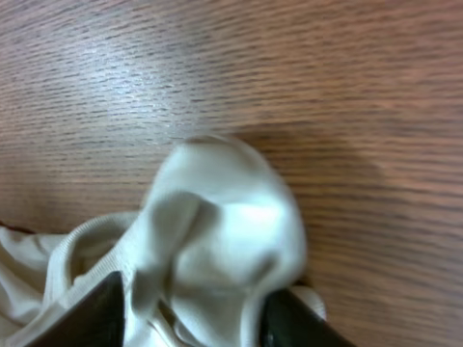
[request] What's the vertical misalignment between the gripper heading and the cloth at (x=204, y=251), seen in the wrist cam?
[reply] Move 0.7 cm up.
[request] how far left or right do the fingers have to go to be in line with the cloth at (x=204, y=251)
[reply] Looks like 0.3 cm right.
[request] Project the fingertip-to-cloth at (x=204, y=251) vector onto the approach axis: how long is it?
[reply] I'd say 0.8 cm.
